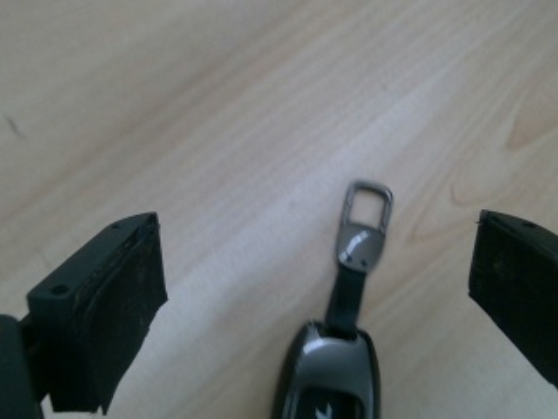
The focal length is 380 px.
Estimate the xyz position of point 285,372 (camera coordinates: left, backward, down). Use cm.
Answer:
(-0.2, -15.1, 6.5)

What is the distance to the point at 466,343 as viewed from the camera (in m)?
0.16

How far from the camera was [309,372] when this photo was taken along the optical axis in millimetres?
143

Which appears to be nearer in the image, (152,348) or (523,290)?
(523,290)

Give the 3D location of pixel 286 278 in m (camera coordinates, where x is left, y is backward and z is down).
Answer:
(-0.003, -0.171, 0.031)

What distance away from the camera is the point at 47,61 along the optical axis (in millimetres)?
199

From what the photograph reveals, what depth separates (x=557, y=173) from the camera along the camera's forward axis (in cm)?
18.4

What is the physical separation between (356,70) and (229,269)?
0.399ft

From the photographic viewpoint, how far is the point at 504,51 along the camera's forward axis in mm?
203

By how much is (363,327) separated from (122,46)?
188 mm

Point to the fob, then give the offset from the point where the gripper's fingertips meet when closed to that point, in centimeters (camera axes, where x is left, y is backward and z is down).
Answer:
[328, 379], offset (-0.9, -2.8, 5.6)

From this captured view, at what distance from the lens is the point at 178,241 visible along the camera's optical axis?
0.17 metres

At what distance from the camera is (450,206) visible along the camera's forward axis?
17.9cm

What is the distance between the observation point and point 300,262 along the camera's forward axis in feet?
0.57

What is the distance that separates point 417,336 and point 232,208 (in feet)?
0.33

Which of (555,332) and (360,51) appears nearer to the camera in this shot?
(555,332)

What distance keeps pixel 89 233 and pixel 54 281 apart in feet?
0.39

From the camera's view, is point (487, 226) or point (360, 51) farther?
point (360, 51)
